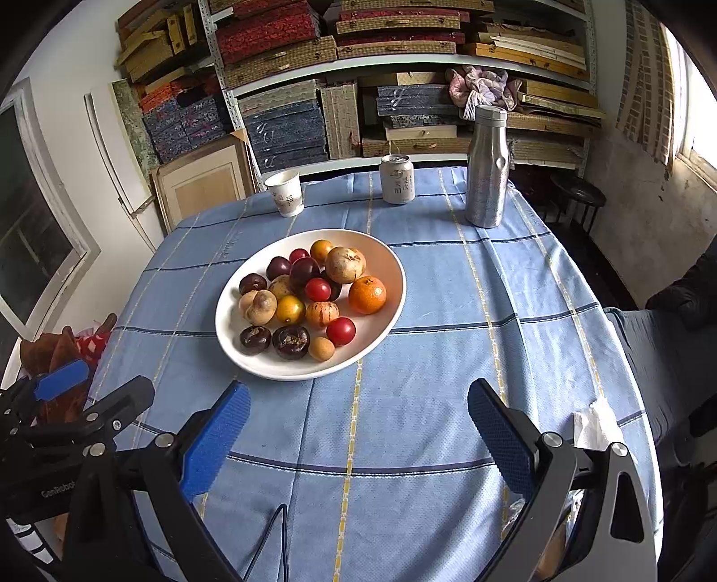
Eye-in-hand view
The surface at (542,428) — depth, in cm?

Around 22.0cm.

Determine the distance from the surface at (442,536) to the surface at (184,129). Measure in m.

Looks like 1.824m.

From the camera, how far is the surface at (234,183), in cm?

Maybe 119.6cm.

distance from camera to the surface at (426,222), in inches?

Depth: 18.2in.

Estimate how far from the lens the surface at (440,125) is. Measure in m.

Looks like 1.075m.

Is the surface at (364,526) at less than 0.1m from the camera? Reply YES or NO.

NO

